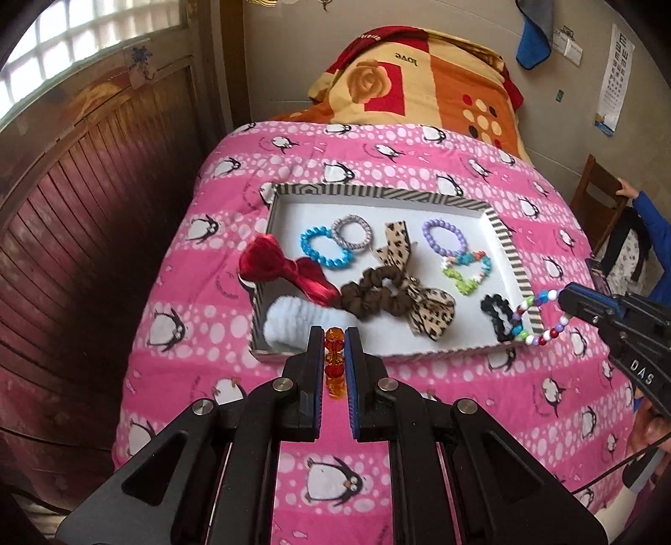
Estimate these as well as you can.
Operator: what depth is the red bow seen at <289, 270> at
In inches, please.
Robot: roughly 10.0 in
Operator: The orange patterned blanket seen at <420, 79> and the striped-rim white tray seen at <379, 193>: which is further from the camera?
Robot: the orange patterned blanket
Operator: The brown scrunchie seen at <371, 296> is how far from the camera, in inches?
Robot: roughly 10.4 in
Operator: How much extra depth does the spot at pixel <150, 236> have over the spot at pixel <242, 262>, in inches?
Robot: roughly 7.4 in
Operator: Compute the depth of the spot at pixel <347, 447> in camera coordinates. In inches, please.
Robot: roughly 7.8 in
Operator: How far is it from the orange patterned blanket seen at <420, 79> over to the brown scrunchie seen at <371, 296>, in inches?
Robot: roughly 21.1 in
